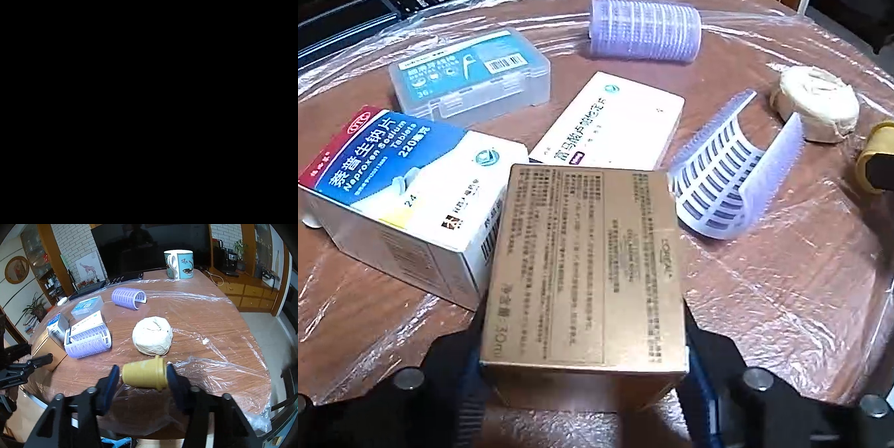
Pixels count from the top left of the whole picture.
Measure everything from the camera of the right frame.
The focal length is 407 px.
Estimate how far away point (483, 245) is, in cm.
12.1
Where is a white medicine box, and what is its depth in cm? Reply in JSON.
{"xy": [617, 124], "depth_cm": 18.7}
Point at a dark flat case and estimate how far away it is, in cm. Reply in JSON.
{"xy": [306, 45], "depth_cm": 24.2}
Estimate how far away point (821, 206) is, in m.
0.186
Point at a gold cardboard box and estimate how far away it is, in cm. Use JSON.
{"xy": [586, 263], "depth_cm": 9.5}
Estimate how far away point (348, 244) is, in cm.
14.3
